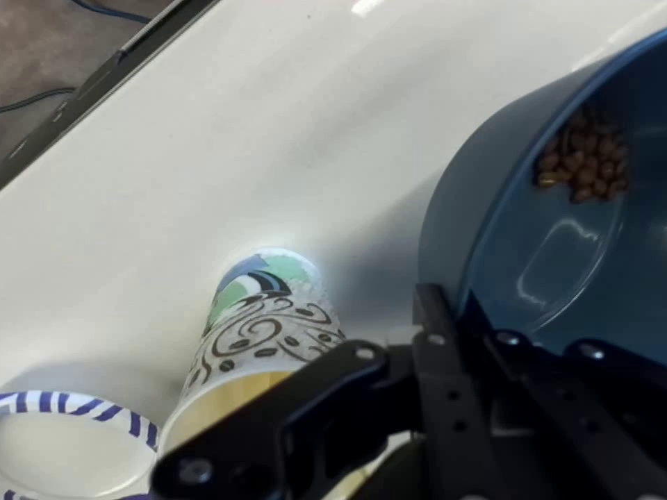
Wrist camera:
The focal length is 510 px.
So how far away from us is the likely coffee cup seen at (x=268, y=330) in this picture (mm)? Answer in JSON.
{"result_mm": 204}
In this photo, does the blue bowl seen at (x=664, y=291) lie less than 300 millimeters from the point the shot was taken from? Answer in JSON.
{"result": true}
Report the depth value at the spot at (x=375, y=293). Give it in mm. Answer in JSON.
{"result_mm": 313}
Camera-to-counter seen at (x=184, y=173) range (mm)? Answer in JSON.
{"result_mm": 258}
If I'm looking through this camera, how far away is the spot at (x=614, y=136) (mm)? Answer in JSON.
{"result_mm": 205}
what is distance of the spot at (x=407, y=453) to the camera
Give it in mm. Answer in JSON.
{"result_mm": 91}
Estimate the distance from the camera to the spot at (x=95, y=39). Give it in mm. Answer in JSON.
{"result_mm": 1009}
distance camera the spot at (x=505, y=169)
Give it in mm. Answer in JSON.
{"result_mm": 137}
